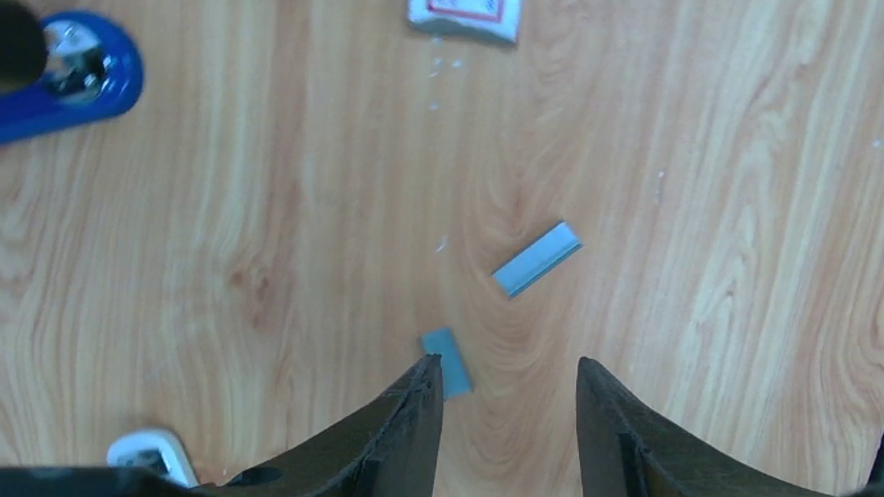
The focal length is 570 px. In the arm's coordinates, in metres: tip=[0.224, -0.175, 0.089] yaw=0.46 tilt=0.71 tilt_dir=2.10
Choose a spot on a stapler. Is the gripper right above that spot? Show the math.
Stapler: at (29, 77)
Where the gripper would land: (520, 309)
Error right in the picture ≈ -0.154 m
Error up in the picture ≈ 0.081 m
Picture right, in the arm's axes = (cos(yaw), sin(yaw)) = (cos(0.46), sin(0.46)) = (0.896, 0.444)
Picture up, in the arm's axes = (-sin(yaw), cos(yaw)) = (-0.444, 0.896)
Move = error right * picture right + error up * picture up = -0.154 * (0.896, 0.444) + 0.081 * (-0.444, 0.896) = (-0.174, 0.004) m
New position = tip + move = (0.224, -0.175) + (-0.174, 0.004) = (0.050, -0.171) m
Length of the move = sqrt((-0.174)^2 + 0.004^2) = 0.174 m
Lined up (within 0.02 m)? 0.174 >= 0.02, so no
